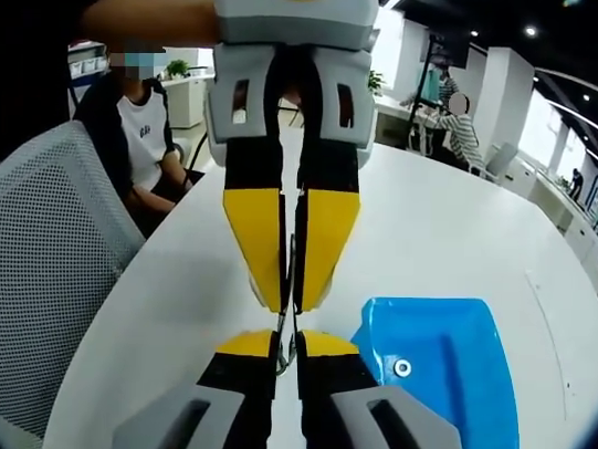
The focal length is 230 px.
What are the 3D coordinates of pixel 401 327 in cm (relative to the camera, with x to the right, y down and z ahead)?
(8.2, 8.2, 16.0)

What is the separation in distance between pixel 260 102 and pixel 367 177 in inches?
14.23

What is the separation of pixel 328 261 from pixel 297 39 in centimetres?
10.7

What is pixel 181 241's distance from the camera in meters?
0.230

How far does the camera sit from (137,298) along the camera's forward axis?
0.543 ft

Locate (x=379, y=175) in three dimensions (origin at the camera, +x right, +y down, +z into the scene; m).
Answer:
(0.160, -0.097, 0.438)

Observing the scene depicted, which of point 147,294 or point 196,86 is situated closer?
point 147,294

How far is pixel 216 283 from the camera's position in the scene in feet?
0.644

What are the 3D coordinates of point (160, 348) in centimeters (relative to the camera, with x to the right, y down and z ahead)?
(-10.4, 9.5, 13.7)

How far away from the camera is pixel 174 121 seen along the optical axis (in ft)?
9.122

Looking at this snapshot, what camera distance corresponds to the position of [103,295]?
0.569 ft

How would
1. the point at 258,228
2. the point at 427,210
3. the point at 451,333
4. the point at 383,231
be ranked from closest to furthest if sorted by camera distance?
1. the point at 258,228
2. the point at 451,333
3. the point at 383,231
4. the point at 427,210

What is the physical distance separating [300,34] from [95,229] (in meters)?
0.244

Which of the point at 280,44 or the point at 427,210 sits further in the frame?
the point at 427,210

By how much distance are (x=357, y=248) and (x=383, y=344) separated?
0.393 ft

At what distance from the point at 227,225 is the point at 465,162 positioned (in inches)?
84.65

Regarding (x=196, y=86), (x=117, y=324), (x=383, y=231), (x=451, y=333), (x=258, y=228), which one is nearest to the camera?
(x=258, y=228)

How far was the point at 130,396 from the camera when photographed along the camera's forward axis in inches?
3.87

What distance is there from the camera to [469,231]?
1.080 ft

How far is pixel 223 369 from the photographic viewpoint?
0.217 feet

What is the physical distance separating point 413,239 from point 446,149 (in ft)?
7.009

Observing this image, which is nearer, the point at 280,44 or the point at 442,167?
the point at 280,44

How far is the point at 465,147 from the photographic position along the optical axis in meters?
1.594
